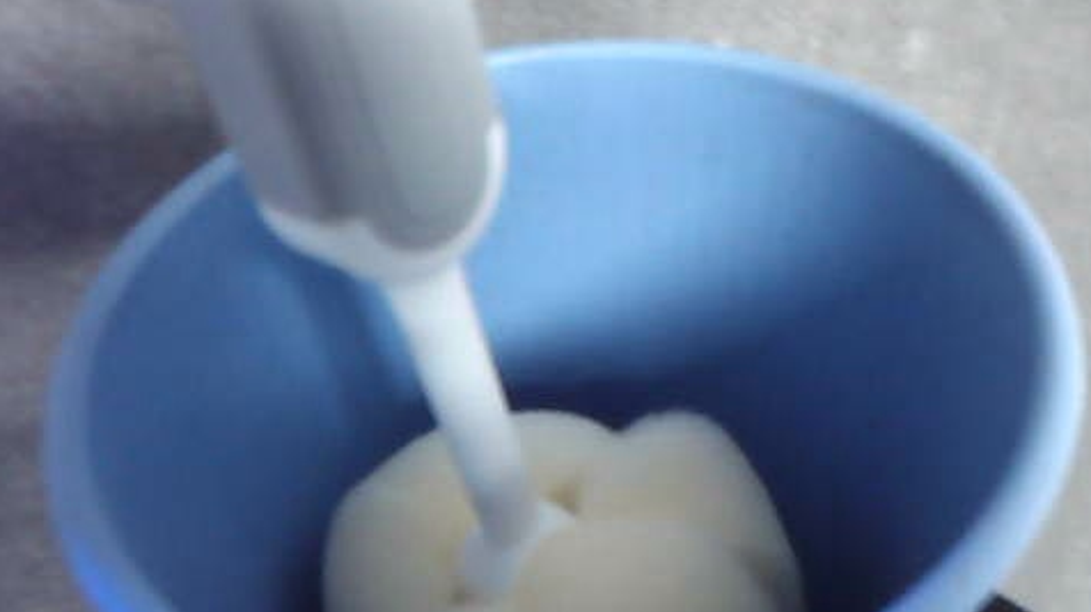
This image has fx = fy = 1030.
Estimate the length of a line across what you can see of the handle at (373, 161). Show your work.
Real span ~ 2.0 cm
Edge pixels: (259, 210), (495, 109)
Span in the image = sqrt((495 - 259)**2 + (210 - 109)**2) = 257 px
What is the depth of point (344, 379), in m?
0.114
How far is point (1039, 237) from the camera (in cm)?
8.2
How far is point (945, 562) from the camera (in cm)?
6.5
